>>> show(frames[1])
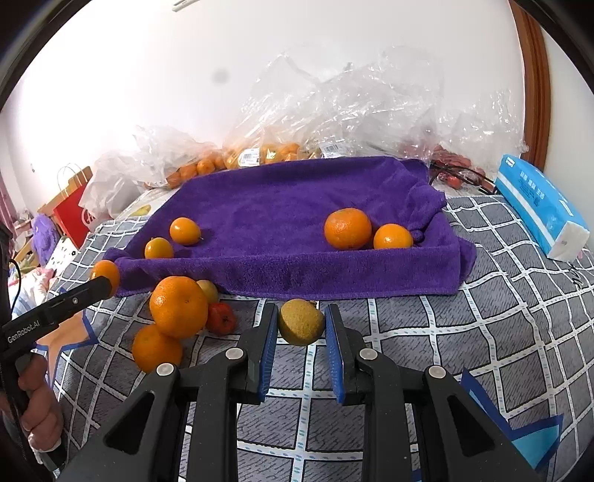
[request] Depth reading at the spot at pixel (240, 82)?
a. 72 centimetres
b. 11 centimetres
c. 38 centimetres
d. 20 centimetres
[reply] c
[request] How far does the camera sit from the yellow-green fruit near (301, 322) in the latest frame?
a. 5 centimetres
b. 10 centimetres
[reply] b
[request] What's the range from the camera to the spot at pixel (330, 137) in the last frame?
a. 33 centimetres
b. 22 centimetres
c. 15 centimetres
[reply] a
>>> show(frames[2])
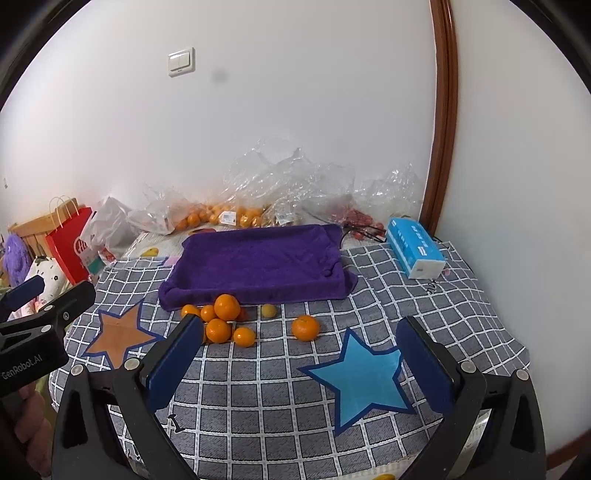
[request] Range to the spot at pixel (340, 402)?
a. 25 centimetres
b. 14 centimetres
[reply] a
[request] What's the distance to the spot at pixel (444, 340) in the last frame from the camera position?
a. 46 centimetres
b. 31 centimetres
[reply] b
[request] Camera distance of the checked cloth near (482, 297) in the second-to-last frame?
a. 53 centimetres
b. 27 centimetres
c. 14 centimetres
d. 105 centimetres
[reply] c
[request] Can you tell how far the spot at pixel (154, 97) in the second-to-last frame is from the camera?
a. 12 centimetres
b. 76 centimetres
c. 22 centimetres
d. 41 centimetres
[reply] d
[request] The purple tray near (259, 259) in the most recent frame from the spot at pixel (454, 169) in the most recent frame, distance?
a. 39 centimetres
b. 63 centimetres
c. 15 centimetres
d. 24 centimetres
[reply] b
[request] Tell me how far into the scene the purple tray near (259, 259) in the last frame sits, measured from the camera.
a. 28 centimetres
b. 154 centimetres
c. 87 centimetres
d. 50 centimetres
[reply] d
